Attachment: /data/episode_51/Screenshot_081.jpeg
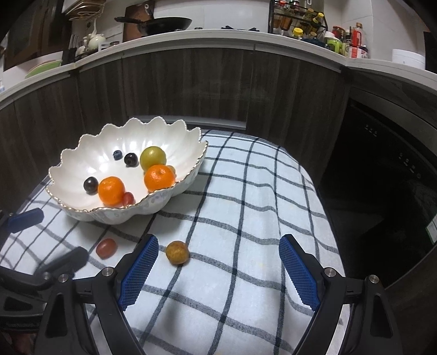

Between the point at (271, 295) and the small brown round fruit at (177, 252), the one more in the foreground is the point at (271, 295).
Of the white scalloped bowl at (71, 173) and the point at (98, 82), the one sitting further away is the point at (98, 82).
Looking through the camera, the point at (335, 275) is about 61 millimetres away.
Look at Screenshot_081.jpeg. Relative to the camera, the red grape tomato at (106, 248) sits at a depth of 166 millimetres.
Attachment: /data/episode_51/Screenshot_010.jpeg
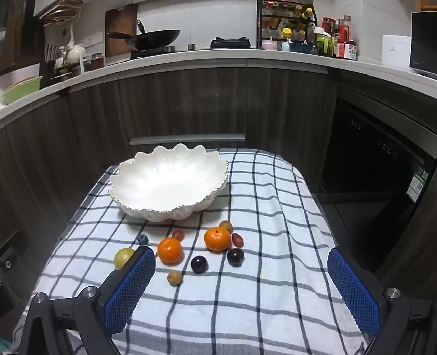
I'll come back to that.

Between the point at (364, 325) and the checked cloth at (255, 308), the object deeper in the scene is the checked cloth at (255, 308).
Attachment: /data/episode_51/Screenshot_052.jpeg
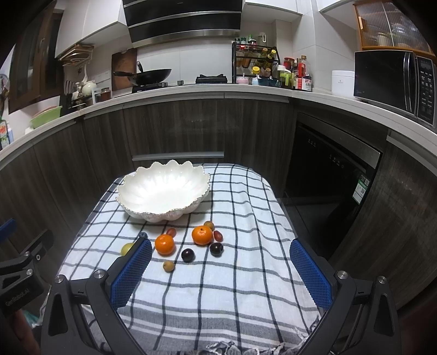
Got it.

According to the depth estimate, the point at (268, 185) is 572 millimetres from the camera.
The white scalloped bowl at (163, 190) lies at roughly 547 millimetres from the camera.
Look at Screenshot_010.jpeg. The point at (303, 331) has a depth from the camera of 202 millimetres.
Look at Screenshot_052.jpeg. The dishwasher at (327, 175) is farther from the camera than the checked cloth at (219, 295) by 316 millimetres.
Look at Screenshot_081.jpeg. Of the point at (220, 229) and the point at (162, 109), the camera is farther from the point at (162, 109).
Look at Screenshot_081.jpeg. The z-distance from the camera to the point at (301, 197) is 264 millimetres.
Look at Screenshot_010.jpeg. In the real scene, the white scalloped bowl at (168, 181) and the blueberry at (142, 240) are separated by 212 millimetres, point to point.
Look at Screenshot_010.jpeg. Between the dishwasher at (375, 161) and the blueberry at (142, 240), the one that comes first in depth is the blueberry.
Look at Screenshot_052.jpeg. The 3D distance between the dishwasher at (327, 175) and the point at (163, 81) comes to 1392 millimetres.
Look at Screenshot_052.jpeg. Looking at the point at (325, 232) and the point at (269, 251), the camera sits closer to the point at (269, 251).
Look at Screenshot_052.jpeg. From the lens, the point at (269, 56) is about 904 millimetres away.
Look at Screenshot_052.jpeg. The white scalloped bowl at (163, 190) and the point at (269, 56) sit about 1169 millimetres from each other.
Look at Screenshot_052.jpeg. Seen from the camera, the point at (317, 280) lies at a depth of 68 millimetres.
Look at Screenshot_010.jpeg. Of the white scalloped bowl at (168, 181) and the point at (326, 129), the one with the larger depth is the point at (326, 129).
